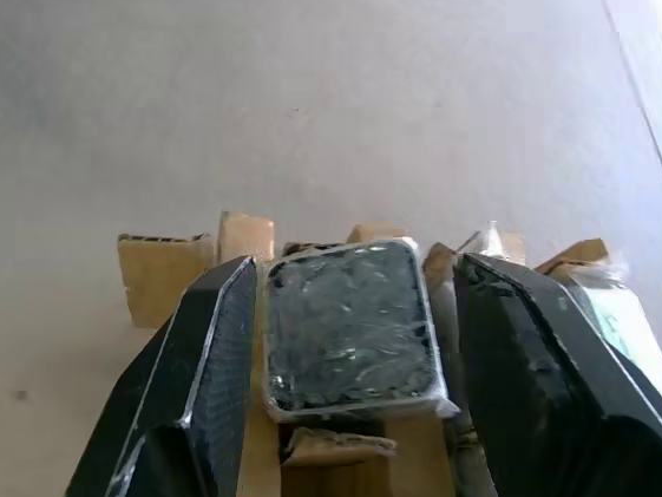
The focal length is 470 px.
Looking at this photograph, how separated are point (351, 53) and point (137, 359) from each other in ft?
0.709

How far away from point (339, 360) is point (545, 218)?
0.152m

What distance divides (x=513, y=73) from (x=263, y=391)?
0.244 metres

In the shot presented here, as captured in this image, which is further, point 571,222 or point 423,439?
point 571,222

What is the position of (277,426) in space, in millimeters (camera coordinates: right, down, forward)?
(-13, 42, 110)

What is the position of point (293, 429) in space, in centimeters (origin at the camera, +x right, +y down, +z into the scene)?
(-0.9, 4.1, 10.7)

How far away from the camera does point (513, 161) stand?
9.11 inches

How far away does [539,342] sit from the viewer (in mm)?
69

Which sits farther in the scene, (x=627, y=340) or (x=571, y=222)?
(x=571, y=222)

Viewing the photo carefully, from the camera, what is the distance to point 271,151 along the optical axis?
0.650 ft

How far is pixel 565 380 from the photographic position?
6.3 centimetres

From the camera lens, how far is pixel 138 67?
204mm

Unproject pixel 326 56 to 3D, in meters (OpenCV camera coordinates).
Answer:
(-0.002, -0.100, 0.238)

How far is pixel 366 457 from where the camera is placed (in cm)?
11.0

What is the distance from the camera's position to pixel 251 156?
19.4cm

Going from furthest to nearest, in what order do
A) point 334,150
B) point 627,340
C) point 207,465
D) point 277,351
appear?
point 334,150, point 627,340, point 277,351, point 207,465

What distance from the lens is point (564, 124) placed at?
0.844ft

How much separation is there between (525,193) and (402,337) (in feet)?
0.475

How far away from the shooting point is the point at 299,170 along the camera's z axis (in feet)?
0.643

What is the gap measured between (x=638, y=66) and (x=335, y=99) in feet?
0.727

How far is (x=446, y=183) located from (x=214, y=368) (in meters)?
0.168

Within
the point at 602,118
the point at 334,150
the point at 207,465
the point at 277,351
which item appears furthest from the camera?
the point at 602,118

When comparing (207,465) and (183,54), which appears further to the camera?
(183,54)
